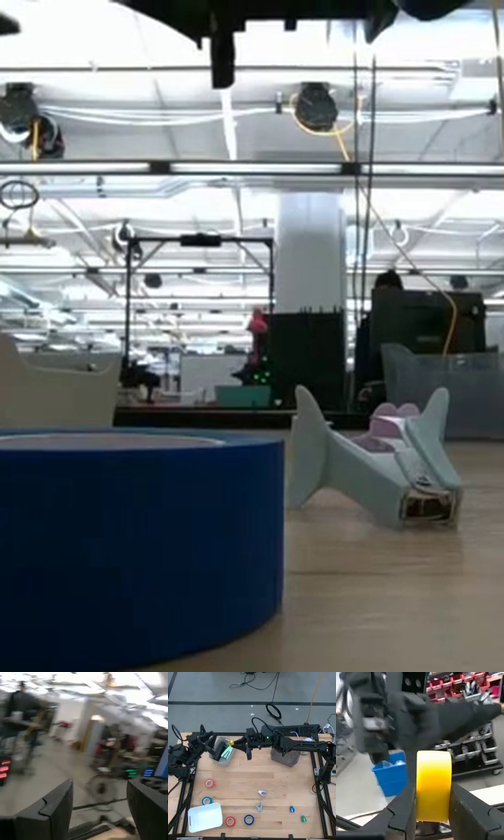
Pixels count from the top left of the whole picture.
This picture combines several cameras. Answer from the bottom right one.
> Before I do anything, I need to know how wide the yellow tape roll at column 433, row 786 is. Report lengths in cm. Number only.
1.7
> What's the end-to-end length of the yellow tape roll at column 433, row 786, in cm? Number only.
3.7
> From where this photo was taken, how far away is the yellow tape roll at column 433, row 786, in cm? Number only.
9.6
